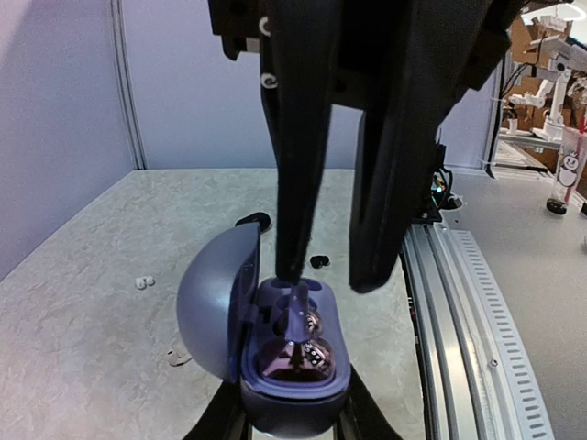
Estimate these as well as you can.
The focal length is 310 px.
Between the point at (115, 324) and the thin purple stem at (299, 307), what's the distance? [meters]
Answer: 0.385
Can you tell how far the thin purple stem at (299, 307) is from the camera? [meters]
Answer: 0.068
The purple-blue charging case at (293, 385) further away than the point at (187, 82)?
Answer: no
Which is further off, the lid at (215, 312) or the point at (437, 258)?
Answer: point at (437, 258)
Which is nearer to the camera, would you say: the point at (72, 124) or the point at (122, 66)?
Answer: point at (72, 124)
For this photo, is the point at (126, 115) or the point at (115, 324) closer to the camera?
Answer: point at (115, 324)
